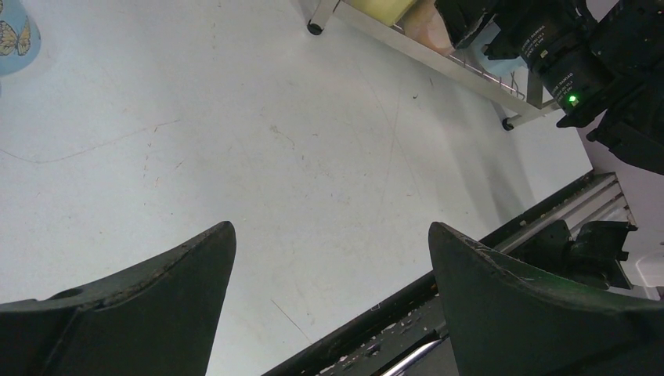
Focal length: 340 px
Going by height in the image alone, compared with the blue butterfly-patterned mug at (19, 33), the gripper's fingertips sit lower.
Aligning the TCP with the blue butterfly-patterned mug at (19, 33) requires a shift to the left.
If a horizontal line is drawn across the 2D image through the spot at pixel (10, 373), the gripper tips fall above it.
